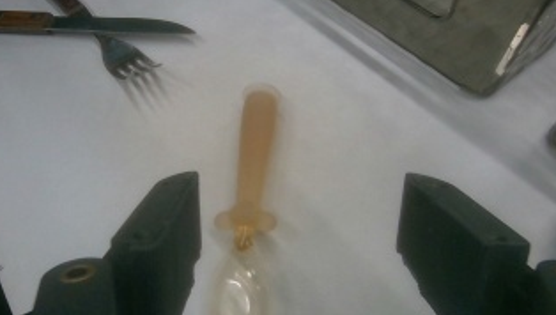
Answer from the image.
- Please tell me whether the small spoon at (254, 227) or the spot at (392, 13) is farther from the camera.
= spot at (392, 13)
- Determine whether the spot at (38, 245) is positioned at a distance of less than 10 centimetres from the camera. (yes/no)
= No.
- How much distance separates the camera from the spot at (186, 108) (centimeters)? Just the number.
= 22.1
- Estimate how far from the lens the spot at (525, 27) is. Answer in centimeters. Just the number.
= 17.4
